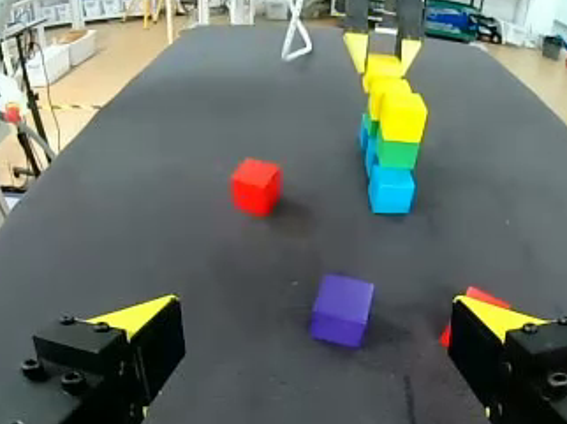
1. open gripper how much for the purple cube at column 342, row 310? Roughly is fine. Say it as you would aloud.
Thirty millimetres
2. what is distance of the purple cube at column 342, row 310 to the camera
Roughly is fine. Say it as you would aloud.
One hundred ninety millimetres
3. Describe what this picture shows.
A robot gripper with black and yellow fingers is over a dark table holding loose red and purple cubes and stacks of blue, green and yellow blocks, with another pair of yellow-tipped fingers at the far end of the stacks.
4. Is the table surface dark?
Yes, the table surface is dark.
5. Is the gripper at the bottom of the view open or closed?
The gripper is open, with its two fingers wide apart.
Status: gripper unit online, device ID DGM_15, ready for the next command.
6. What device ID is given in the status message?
DGM_15
